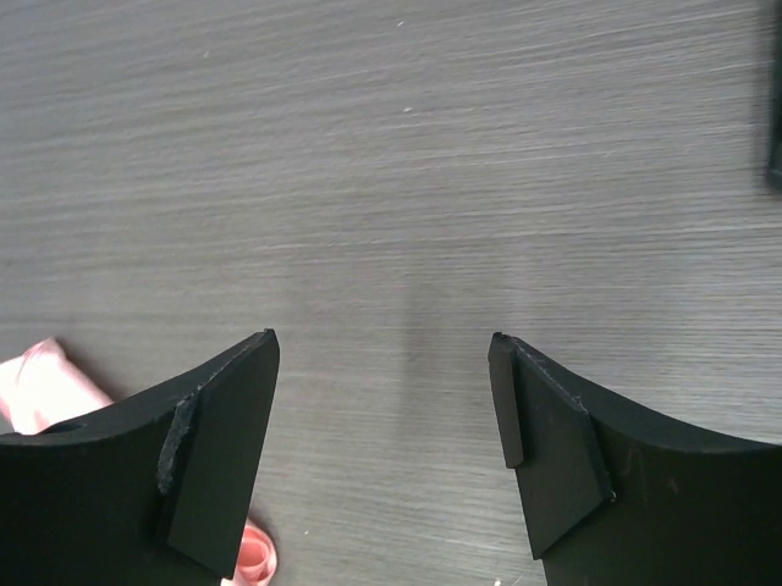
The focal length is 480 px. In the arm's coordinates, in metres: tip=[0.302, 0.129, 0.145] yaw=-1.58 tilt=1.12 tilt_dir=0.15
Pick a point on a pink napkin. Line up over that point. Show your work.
Pink napkin: at (44, 391)
Where the gripper would land: (458, 371)
Offset right in the picture ~ -0.283 m
Offset up in the picture ~ -0.013 m
Picture right, in the arm's axes = (cos(yaw), sin(yaw)) = (cos(-1.58), sin(-1.58)) = (-0.009, -1.000)
Picture up, in the arm's axes = (-sin(yaw), cos(yaw)) = (1.000, -0.009)
Move = offset right * picture right + offset up * picture up = -0.283 * (-0.009, -1.000) + (-0.013) * (1.000, -0.009) = (-0.010, 0.283) m
Goal = tip + move = (0.302, 0.129) + (-0.010, 0.283) = (0.292, 0.412) m
Length of the move = sqrt((-0.010)**2 + 0.283**2) = 0.283 m
Lined up to begin with (within 0.02 m)? 0.283 >= 0.02, so no
